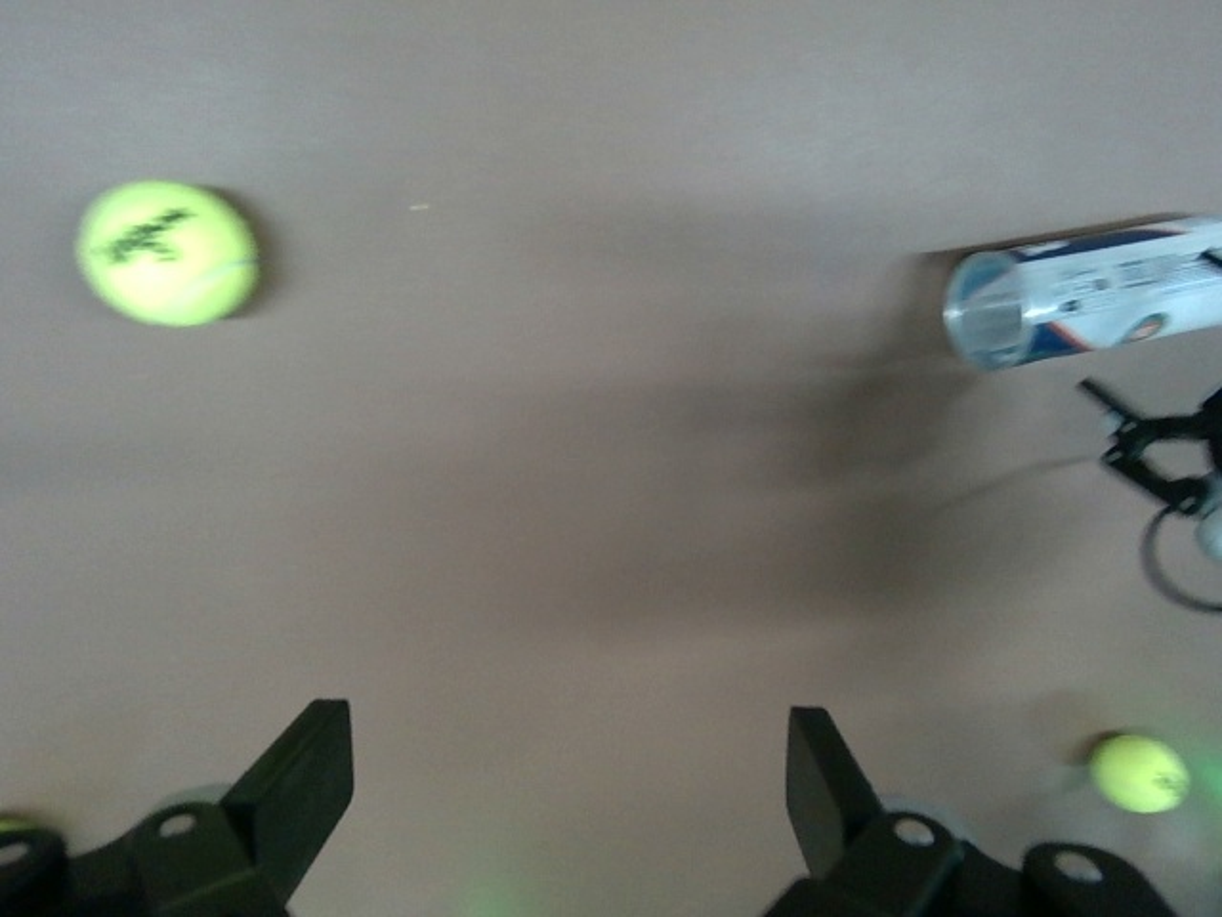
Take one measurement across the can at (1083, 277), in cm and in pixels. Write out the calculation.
True size: about 6.8 cm
Endpoints: (1077, 237), (1095, 348)
Size in pixels = sqrt((1095 - 1077)^2 + (348 - 237)^2) = 112 px
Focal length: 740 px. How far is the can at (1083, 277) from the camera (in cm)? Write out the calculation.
Distance = focal length * true size / size in pixels = 740 * 6.8 / 112 = 44.9 cm
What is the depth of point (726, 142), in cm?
43.4
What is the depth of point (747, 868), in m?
0.657
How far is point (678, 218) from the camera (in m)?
0.443
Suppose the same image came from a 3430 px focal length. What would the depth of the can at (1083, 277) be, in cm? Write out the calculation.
Distance = focal length * true size / size in pixels = 3430 * 6.8 / 112 = 208.2 cm
